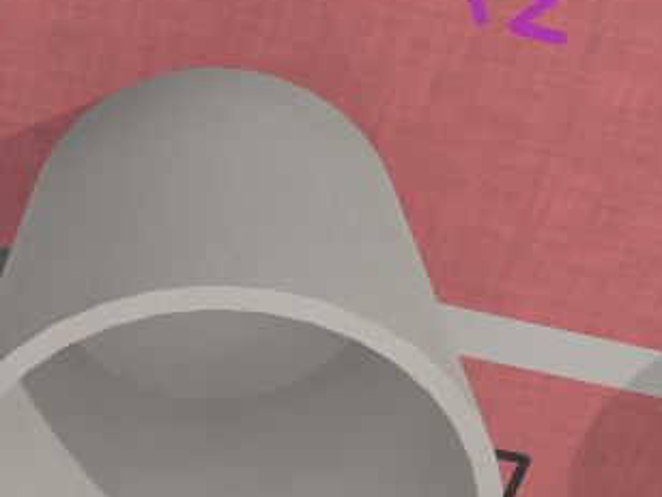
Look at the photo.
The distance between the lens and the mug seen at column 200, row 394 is 8 inches.
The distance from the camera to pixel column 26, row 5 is 7 inches.
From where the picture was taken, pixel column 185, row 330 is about 8 inches away.
